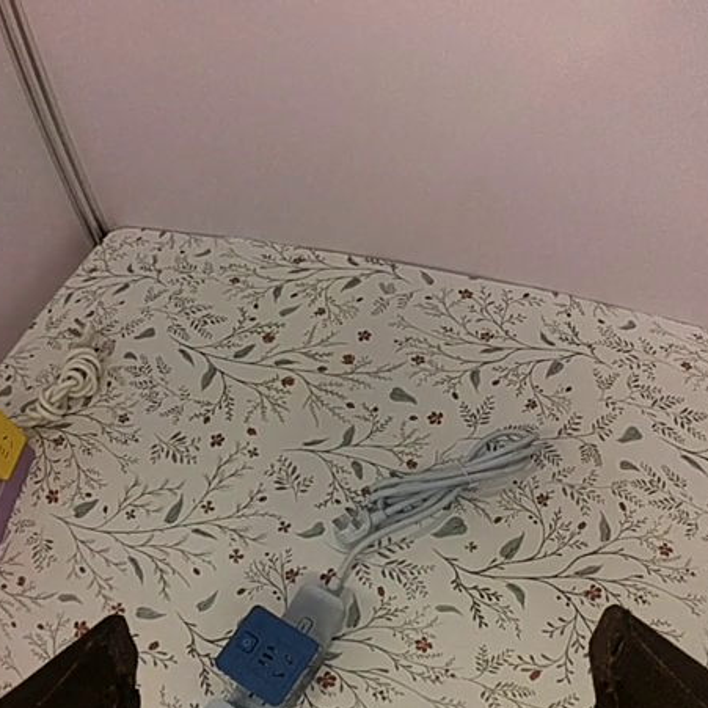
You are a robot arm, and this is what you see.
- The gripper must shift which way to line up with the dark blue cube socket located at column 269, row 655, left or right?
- Left.
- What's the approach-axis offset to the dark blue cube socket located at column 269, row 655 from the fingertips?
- 167 millimetres.
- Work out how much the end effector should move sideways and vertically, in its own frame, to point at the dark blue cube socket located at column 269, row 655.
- Left 63 millimetres, down 241 millimetres.
